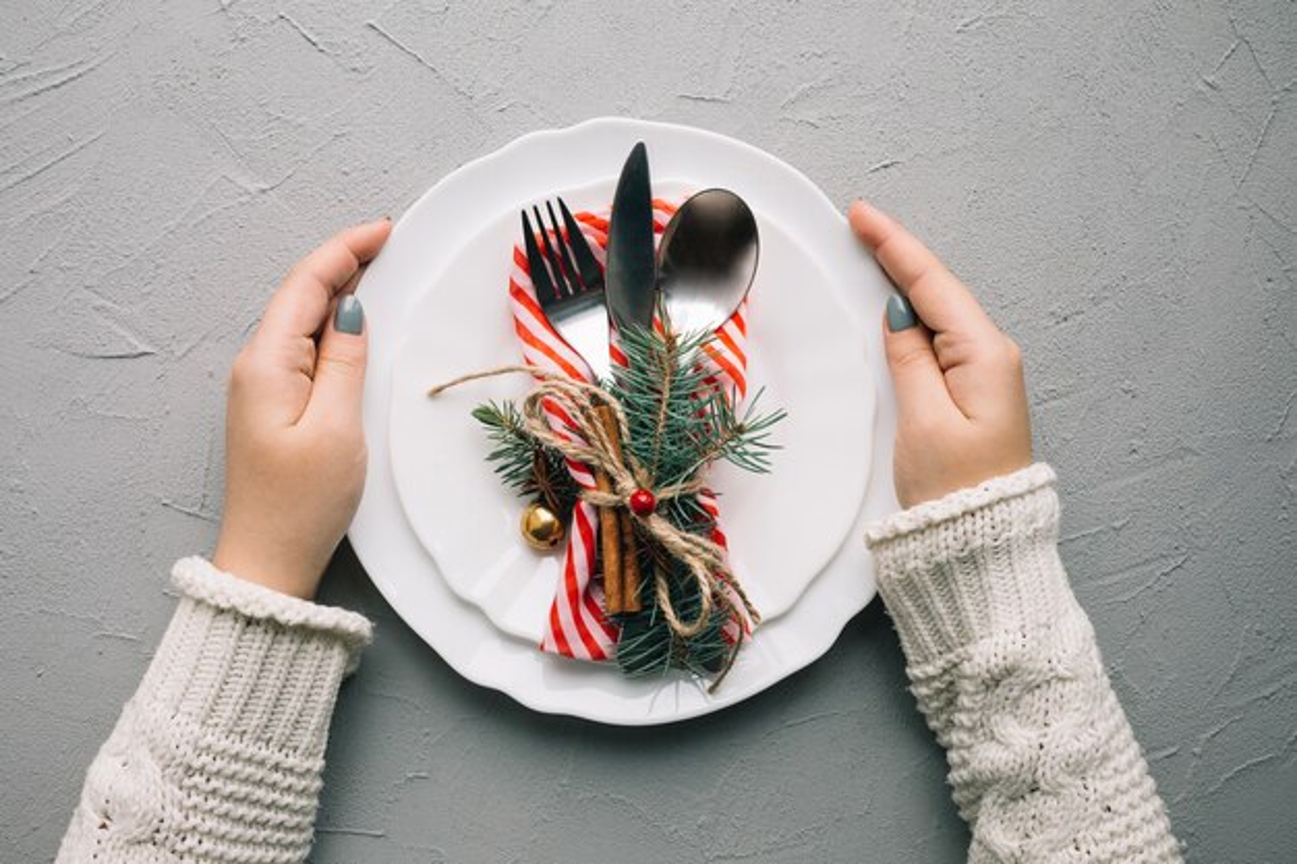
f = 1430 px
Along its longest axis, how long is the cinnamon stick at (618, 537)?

4 inches

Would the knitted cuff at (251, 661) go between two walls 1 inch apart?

Nope

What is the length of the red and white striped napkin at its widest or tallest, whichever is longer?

8 inches

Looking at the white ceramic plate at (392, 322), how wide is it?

11 inches

